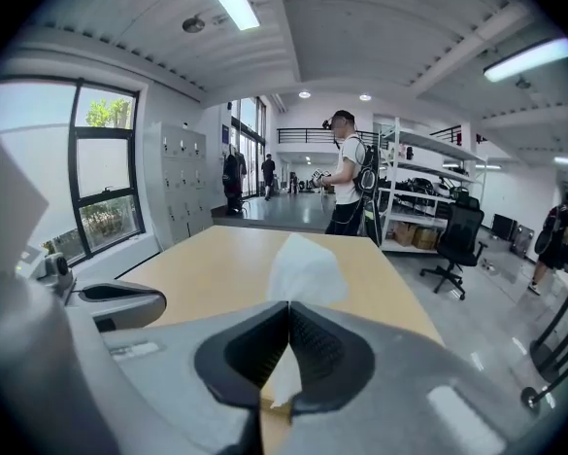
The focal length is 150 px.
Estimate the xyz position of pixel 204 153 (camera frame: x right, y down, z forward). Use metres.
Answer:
(-1.244, -1.152, 2.002)

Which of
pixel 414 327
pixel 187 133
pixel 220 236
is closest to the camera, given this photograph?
pixel 414 327

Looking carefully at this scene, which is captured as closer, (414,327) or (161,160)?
(414,327)

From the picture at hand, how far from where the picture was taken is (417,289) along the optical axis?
1208 mm

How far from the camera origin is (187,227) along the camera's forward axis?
1.885m

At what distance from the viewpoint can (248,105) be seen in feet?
12.779

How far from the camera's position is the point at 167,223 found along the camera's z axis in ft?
5.178

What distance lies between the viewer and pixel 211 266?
50.4cm

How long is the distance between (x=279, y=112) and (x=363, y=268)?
6770mm

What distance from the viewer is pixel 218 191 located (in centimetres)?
310.2

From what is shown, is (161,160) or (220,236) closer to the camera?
(220,236)

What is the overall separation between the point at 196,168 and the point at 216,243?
70.89 inches

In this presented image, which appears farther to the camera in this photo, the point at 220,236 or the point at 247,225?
the point at 247,225

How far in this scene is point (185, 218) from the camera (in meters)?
1.836

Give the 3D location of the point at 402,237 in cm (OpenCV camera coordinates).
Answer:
(176.9, 15.0, 182.0)

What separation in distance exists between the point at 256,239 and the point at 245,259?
19.6 cm

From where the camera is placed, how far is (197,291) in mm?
381

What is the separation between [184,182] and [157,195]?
401 mm

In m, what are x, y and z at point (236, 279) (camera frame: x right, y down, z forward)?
(-0.154, 0.166, 0.447)

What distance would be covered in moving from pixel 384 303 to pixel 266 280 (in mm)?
354

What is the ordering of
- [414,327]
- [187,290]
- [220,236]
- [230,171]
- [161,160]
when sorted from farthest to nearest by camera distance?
1. [230,171]
2. [161,160]
3. [220,236]
4. [187,290]
5. [414,327]

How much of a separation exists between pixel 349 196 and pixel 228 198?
2425 millimetres

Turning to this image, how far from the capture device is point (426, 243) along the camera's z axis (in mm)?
1629
